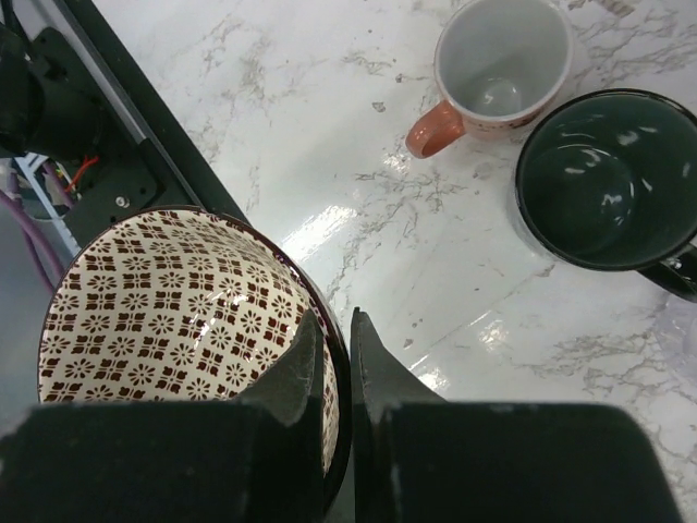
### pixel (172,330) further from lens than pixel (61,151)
Nope.

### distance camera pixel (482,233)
It's 30.6cm away.

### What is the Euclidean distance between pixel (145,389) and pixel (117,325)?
I get 2.8cm.

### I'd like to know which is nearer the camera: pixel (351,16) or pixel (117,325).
Pixel (117,325), it seems.

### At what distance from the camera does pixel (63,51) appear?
Pixel (63,51) sits about 38.5cm away.

